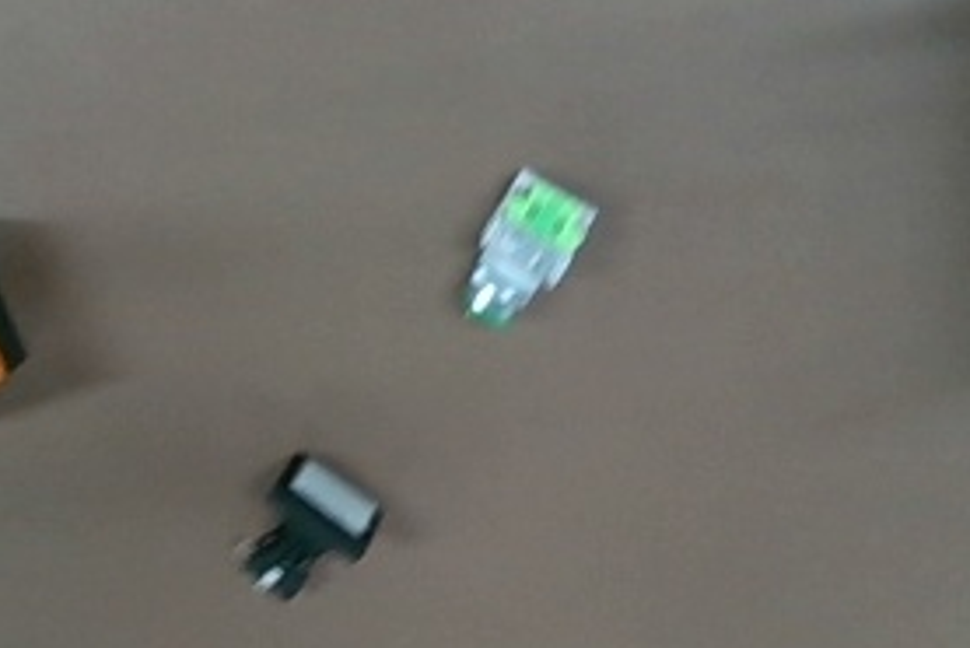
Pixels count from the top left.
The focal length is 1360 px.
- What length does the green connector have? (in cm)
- 6.7 cm
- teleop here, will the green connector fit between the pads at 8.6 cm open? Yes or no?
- Yes
